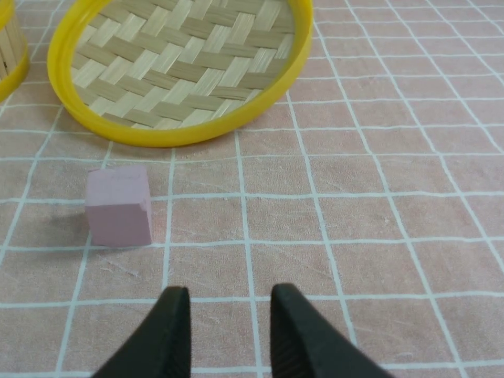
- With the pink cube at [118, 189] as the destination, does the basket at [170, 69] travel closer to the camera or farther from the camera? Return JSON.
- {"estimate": "closer"}
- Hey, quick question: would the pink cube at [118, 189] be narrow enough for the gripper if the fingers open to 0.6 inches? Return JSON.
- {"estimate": false}
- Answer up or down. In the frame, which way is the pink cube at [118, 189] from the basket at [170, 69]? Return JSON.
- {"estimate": "down"}
